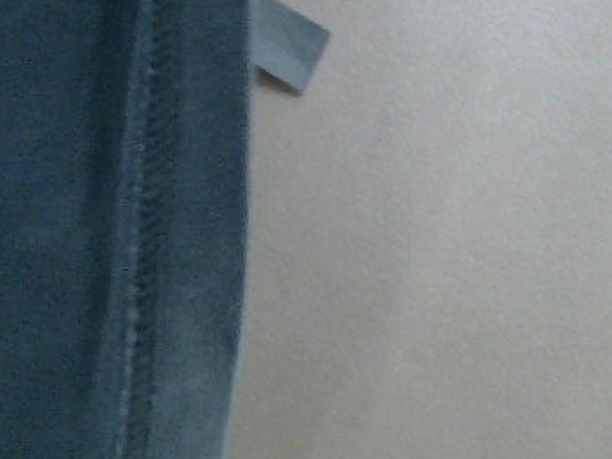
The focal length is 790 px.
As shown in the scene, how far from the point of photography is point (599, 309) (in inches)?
7.15

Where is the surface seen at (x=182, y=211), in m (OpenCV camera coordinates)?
(-0.025, -0.004, 0.161)

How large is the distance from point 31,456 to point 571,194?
129 mm

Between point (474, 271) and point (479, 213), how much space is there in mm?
13

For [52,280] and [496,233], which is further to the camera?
[496,233]

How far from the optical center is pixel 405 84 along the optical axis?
178mm

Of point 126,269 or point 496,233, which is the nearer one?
point 126,269

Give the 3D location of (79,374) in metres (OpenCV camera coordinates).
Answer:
(-0.045, 0.028, 0.157)

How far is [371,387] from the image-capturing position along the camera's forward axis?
171 millimetres

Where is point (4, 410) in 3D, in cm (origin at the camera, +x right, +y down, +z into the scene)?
(-5.8, 3.5, 15.5)

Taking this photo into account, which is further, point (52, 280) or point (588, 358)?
point (588, 358)

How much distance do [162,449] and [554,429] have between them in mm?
86

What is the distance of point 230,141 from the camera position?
166mm

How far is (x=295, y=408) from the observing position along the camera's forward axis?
6.59 inches

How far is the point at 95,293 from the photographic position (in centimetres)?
15.9

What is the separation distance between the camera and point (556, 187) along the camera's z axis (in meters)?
0.183

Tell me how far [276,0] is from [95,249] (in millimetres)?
67

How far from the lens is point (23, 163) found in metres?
0.159

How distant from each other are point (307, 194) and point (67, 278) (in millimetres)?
53

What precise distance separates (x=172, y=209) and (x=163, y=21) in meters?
0.040

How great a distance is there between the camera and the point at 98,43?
163 mm
